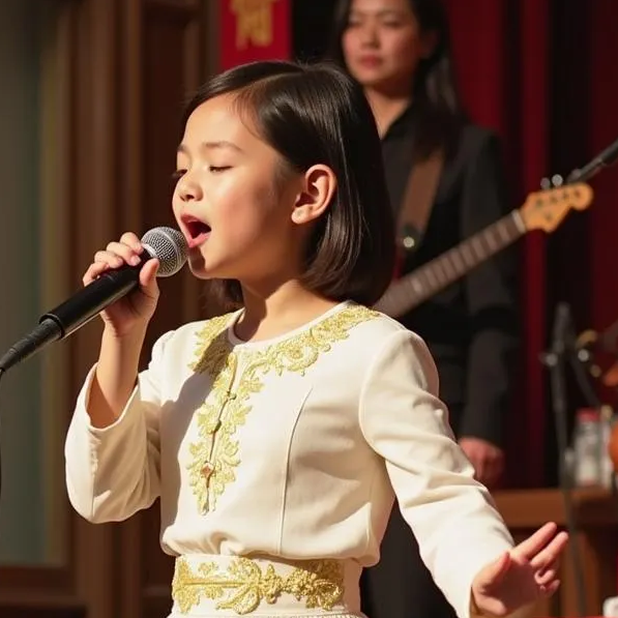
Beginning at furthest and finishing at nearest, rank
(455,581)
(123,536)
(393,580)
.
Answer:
(123,536) → (393,580) → (455,581)

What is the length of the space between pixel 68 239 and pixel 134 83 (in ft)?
1.37

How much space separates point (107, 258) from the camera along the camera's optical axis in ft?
11.1

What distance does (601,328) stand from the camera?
32.3 feet

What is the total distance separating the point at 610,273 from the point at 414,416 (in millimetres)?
6636

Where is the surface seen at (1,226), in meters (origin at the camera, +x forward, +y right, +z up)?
(8.98, -0.69, 0.19)

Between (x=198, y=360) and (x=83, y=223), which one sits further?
(x=83, y=223)

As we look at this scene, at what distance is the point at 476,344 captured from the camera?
18.3 feet

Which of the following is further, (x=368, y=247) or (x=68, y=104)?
(x=68, y=104)

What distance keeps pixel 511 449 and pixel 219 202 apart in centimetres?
622

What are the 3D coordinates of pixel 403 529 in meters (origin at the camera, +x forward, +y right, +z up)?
(5.19, 0.12, -0.29)

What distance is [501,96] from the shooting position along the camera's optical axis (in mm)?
9712

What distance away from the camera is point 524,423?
967 centimetres

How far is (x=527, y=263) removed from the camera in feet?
32.0

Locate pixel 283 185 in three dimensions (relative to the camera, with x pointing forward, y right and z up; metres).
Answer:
(3.50, -0.02, 0.11)

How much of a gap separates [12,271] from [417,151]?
132 inches

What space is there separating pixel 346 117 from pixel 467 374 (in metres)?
1.99

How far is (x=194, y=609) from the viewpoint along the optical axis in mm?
3380

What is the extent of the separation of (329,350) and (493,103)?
632 cm

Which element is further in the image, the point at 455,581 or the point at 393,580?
the point at 393,580

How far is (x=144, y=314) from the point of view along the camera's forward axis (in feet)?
11.3

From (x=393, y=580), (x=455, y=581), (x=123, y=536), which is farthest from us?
(x=123, y=536)

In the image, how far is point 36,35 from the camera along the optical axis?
9.30 meters
